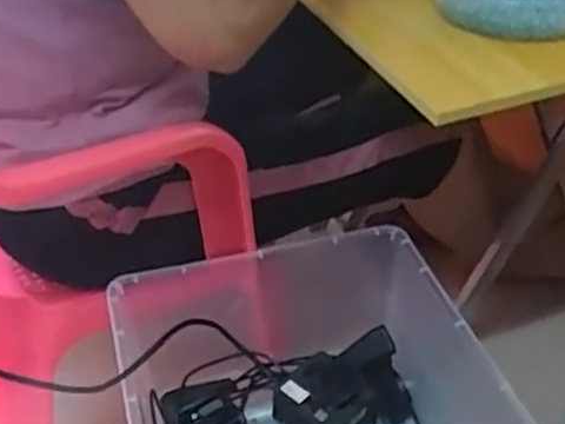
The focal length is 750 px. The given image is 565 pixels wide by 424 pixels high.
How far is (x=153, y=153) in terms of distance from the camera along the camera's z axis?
65.5 centimetres

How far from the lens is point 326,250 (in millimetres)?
788

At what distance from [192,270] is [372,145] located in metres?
0.237

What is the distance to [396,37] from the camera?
93.2cm

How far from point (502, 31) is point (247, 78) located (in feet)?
0.850

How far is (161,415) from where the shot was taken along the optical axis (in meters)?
0.733

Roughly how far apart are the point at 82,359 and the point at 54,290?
3.27 inches

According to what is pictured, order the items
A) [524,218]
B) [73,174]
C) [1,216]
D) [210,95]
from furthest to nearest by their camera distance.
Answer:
[524,218] → [210,95] → [1,216] → [73,174]

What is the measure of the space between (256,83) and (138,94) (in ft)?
0.440

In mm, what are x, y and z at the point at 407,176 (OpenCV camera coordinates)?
(148, -42, 886)

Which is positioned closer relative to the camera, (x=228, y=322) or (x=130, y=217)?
(x=130, y=217)

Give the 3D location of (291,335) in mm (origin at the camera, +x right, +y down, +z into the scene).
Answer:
(10, 140, 852)

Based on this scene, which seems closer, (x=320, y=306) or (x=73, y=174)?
(x=73, y=174)

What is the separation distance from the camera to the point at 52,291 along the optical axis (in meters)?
0.788

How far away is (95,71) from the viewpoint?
2.268 ft

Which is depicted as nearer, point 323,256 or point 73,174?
point 73,174

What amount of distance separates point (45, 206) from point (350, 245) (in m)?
0.308

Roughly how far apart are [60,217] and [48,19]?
0.185 meters

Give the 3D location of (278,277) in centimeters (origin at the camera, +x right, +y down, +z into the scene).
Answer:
(-0.4, 7.0, 79.9)

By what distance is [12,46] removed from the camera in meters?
0.602

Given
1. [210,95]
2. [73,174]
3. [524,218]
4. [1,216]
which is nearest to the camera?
[73,174]

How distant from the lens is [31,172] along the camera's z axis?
0.590 meters

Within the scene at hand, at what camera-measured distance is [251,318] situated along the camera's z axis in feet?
2.706
